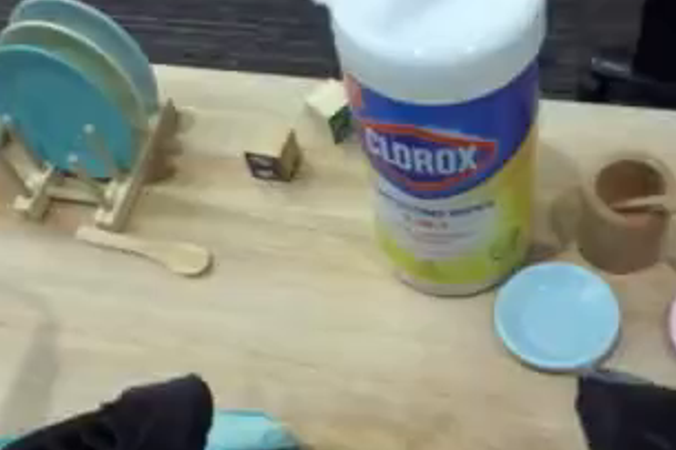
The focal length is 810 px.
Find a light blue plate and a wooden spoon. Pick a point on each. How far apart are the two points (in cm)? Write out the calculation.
Light blue plate: pixel (559, 309), depth ≈ 52.9 cm
Wooden spoon: pixel (185, 258), depth ≈ 59.2 cm
Difference in the image plane ≈ 26.3 cm
Depth difference = 59.2 - 52.9 = 6.3 cm
Distance = √(difference in the image plane² + depth difference²) = √(26.3² + 6.3²) = 27.0 cm
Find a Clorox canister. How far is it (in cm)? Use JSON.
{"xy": [435, 5], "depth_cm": 38.4}
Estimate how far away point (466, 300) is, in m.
0.553
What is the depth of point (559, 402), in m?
0.512
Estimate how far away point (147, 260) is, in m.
0.599
